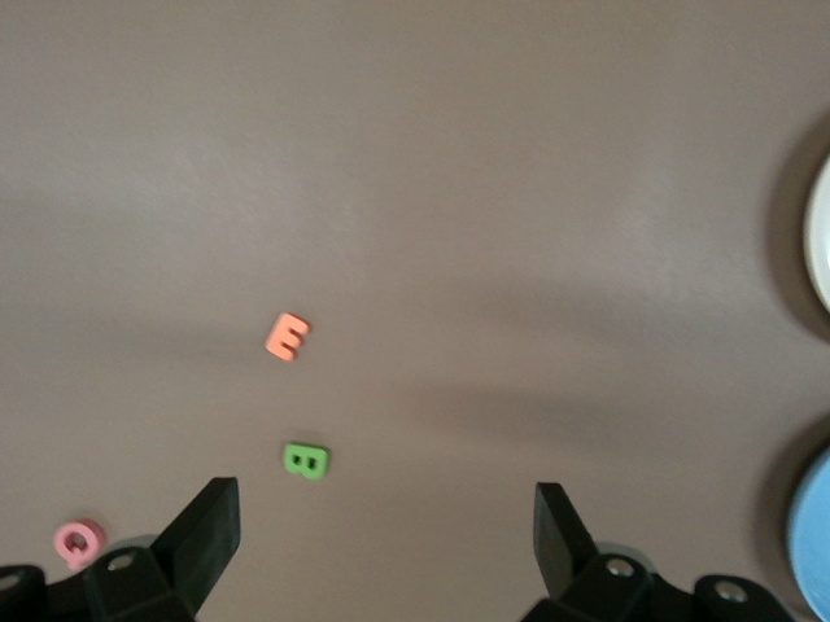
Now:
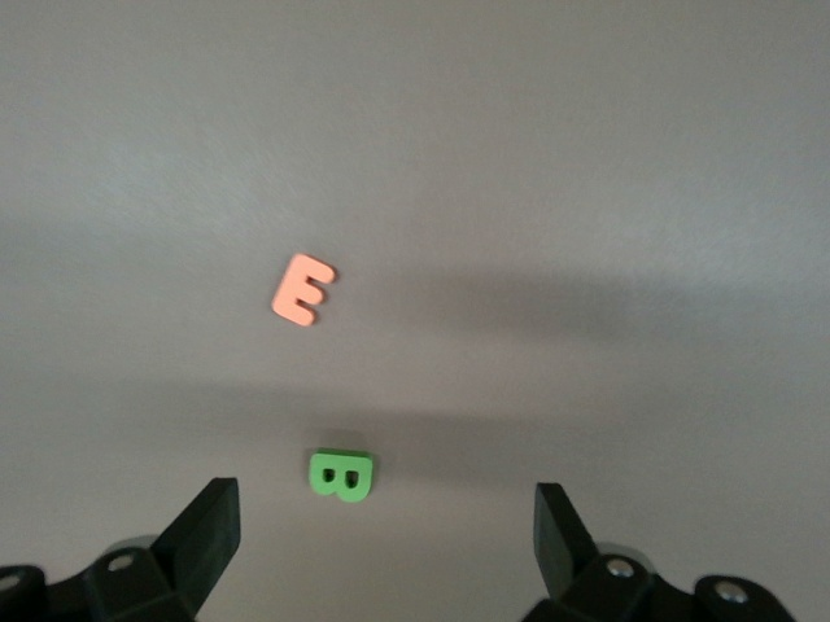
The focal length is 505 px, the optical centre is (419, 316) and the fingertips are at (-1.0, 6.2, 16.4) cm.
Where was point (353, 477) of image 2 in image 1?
[314, 462]
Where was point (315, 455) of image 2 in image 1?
[288, 445]
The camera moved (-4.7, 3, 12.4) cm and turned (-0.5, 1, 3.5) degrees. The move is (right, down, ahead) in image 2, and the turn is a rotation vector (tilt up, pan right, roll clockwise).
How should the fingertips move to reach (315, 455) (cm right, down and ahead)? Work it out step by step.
Match in image 1: (288, 445)
Lens distortion: small, but the parallax is too slight for a reliable depth
Depth by eye ≈ 25.5 cm
Right of the camera = (x - centre x) · depth / focal length = (315 - 419) · 25.5 / 505 = -5.3 cm
Down from the camera = (y - centre y) · depth / focal length = (455 - 316) · 25.5 / 505 = 7.0 cm
Offset = (right, down, depth) - fingertips = (-5.3, 7.0, 25.5) - (-1.0, 6.2, 16.4) = (-4.3, 0.8, 9.1) cm
Between the fingers? no
